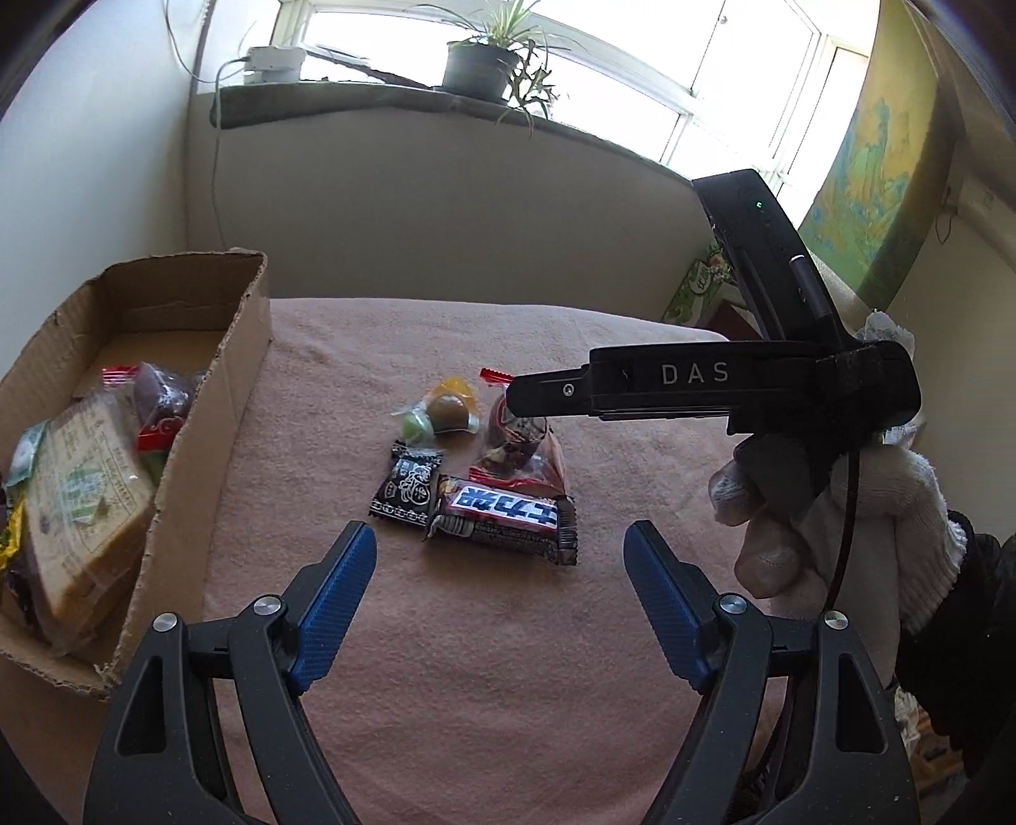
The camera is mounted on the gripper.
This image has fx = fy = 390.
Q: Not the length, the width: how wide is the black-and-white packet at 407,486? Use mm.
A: around 26 mm
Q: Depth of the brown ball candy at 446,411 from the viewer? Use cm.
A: around 22.7 cm
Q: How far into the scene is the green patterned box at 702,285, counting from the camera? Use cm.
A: around 88.9 cm
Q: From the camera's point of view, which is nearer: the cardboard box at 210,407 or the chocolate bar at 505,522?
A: the cardboard box
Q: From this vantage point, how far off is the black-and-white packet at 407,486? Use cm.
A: around 18.9 cm
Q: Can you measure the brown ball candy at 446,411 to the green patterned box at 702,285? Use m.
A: around 0.939 m
